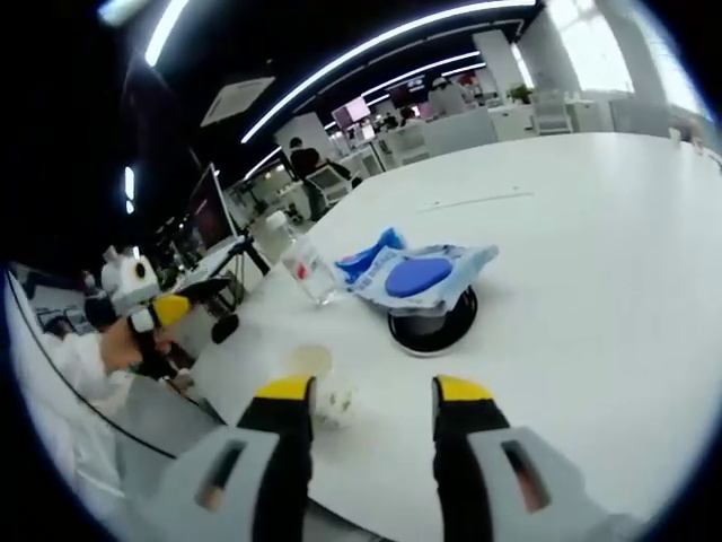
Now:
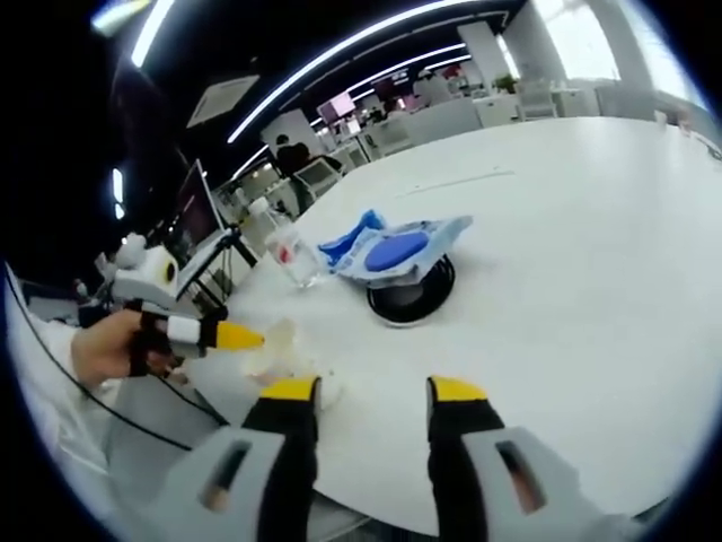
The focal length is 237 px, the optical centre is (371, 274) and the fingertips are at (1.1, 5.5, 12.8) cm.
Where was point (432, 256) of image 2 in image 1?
[457, 288]
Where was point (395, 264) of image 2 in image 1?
[418, 292]
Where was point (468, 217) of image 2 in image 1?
[494, 248]
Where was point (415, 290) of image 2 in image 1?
[438, 321]
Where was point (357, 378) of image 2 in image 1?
[376, 404]
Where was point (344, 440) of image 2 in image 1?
[359, 460]
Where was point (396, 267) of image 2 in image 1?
[420, 295]
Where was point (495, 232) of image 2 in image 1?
[515, 255]
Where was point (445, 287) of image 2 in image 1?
[468, 317]
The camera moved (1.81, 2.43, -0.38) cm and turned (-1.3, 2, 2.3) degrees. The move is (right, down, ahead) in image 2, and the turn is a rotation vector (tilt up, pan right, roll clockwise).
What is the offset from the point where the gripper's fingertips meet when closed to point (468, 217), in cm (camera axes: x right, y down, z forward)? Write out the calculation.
In image 1: (494, 248)
Lens distortion: too large to triangulate
Depth ≈ 24.8 cm
Right of the camera ≈ 11.1 cm
Down from the camera ≈ -6.5 cm
Offset = (right, down, depth) - fingertips = (11.1, -6.5, 24.8) - (1.1, 5.5, 12.8) = (10.0, -12.0, 12.0) cm
Between the fingers? no
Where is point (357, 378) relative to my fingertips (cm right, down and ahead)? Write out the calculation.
In image 1: (376, 404)
Lens distortion: too large to triangulate
Depth ≈ 22.6 cm
Right of the camera ≈ -1.5 cm
Down from the camera ≈ 10.7 cm
Offset = (right, down, depth) - fingertips = (-1.5, 10.7, 22.6) - (1.1, 5.5, 12.8) = (-2.6, 5.2, 9.8) cm
Between the fingers? no
